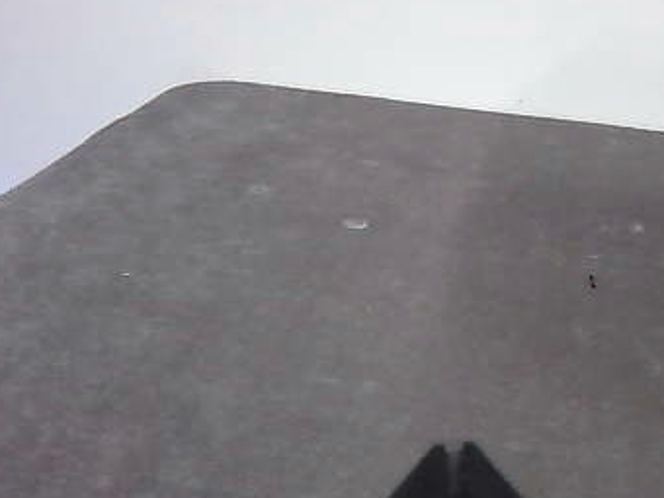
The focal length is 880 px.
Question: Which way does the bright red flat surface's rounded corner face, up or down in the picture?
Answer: Up, but the surface is grey, not red.

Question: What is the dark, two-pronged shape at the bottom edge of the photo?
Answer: It looks like the tips of the gripper's own fingers.

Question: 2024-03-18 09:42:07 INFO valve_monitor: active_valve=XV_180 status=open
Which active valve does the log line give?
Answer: XV_180

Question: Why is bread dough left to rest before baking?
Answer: Resting gives the yeast time to make gas, so the dough rises and the bread turns out lighter.

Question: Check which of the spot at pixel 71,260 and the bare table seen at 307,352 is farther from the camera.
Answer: That would be the spot at pixel 71,260.

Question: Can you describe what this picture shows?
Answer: A mostly empty grey surface with a rounded corner and a few small marks sits against a pale background, with dark gripper tips at the bottom.

